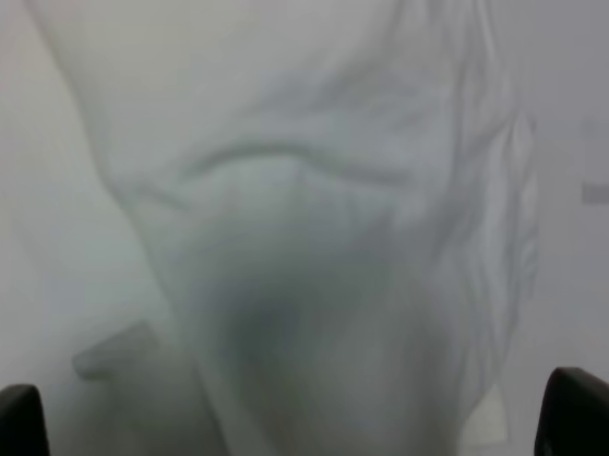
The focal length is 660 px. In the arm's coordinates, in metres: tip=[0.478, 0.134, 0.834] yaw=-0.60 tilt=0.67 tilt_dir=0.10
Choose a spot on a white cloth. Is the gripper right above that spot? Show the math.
White cloth: at (311, 160)
Where the gripper would land: (100, 360)
Offset right in the image ≈ 0.085 m
Offset up in the image ≈ 0.073 m
Image right, in the arm's axes = (cos(yaw), sin(yaw)) = (cos(-0.60), sin(-0.60)) = (0.825, -0.565)
Image up, in the arm's axes = (-sin(yaw), cos(yaw)) = (0.565, 0.825)
Move = offset right * image right + offset up * image up = 0.085 * (0.825, -0.565) + 0.073 * (0.565, 0.825) = (0.111, 0.012) m
New position = tip + move = (0.478, 0.134) + (0.111, 0.012) = (0.589, 0.146) m
Distance to move = sqrt(0.111^2 + 0.012^2) = 0.112 m
Lined up (within 0.02 m)? 0.112 >= 0.02, so no
